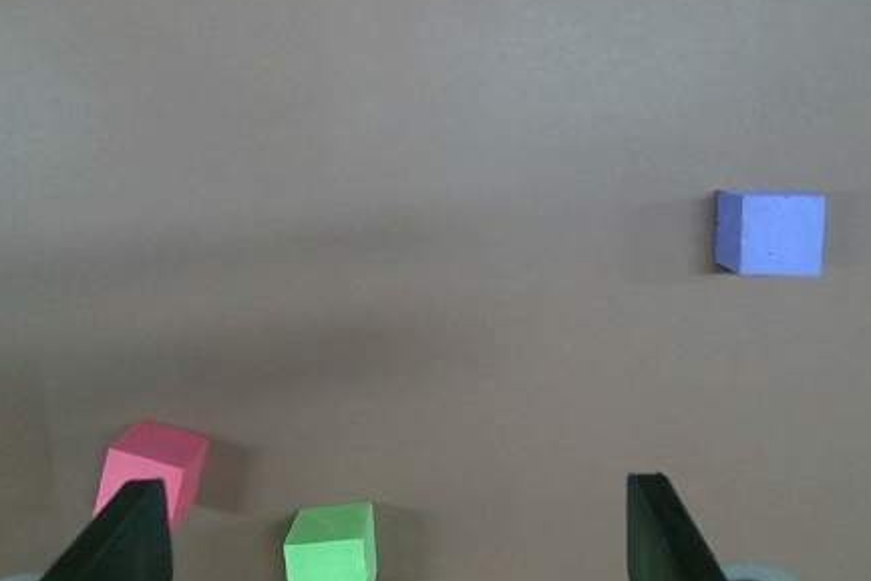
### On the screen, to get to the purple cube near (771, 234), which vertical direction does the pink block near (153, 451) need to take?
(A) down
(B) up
B

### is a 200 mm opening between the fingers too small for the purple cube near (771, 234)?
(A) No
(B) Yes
A

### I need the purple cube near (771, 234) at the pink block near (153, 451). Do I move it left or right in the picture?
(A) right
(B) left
B

